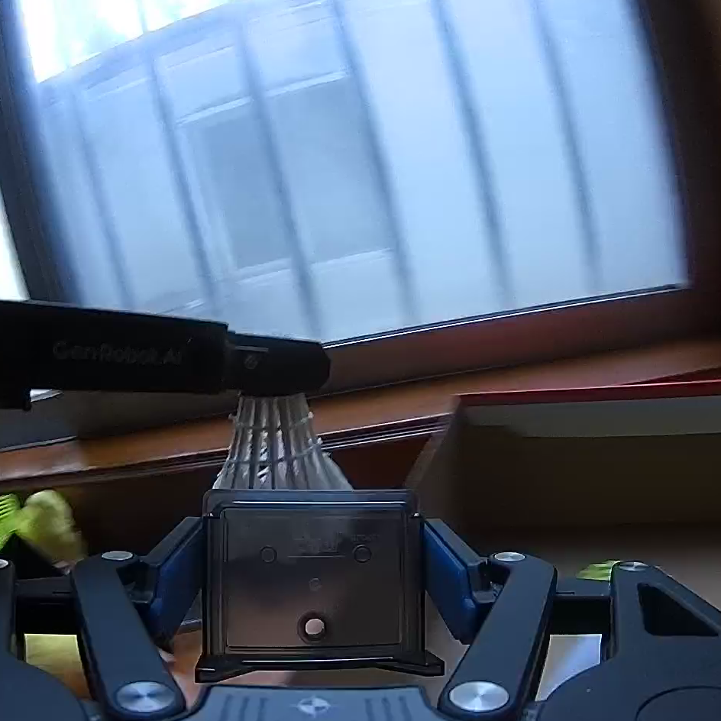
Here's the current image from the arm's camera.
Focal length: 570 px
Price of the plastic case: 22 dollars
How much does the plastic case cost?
The plastic case costs 22 dollars.
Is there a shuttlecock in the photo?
Yes, there is a shuttlecock in the photo.
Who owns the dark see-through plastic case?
The photo can't tell.
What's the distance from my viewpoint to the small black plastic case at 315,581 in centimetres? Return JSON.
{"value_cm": 11.2}
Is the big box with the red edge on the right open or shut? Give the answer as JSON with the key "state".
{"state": "open"}
